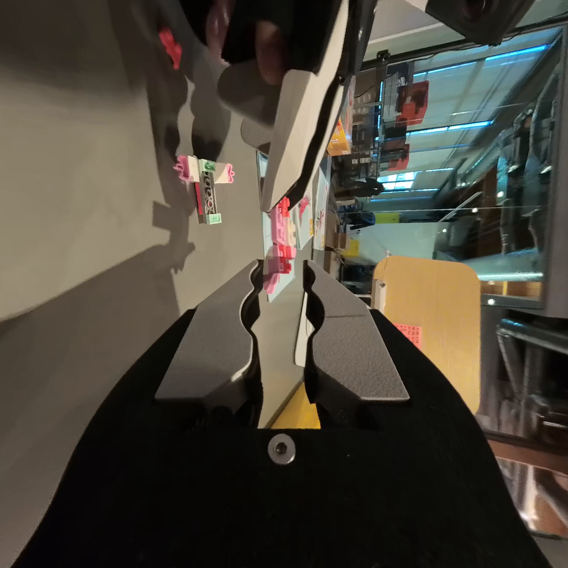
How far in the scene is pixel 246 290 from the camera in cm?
10.6

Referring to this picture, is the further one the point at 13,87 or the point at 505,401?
the point at 505,401

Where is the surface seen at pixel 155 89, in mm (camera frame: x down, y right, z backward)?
(-125, -83, -153)

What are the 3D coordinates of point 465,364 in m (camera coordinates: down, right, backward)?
(0.174, 0.391, -0.513)

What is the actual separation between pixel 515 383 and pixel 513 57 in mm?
4257

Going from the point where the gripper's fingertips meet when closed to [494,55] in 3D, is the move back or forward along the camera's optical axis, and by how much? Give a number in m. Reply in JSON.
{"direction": "forward", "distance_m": 3.001}

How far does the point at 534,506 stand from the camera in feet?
8.04

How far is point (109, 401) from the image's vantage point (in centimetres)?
6.3

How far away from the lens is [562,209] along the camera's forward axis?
7.157 ft

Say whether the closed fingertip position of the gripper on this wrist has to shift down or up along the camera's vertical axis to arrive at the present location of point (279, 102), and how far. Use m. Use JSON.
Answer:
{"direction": "up", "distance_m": 0.073}

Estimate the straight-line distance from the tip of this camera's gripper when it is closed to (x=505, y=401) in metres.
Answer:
4.58

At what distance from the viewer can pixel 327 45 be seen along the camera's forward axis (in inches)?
4.22

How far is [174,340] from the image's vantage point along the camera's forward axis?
0.08 meters

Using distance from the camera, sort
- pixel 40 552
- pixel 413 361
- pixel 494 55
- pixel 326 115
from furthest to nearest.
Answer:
pixel 494 55 → pixel 326 115 → pixel 413 361 → pixel 40 552

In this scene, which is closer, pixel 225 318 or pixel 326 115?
pixel 225 318

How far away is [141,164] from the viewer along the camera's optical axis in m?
0.15

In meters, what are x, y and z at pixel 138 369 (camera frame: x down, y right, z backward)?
(0.026, -0.044, -0.072)

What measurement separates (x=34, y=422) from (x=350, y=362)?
5.61 inches

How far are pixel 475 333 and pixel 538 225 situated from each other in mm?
3619

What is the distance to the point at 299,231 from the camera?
1.530 feet

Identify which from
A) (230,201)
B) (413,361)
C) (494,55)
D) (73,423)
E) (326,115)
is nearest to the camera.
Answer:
(413,361)

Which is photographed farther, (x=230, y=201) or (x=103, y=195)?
(x=230, y=201)

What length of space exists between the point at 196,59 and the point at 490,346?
4.51 metres

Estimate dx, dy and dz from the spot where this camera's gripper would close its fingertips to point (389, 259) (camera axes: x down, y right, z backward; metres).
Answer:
(-0.042, 0.246, -0.400)

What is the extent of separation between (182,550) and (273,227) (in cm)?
10.9

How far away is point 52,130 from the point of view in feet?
0.35

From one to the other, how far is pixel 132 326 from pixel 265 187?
0.12 meters
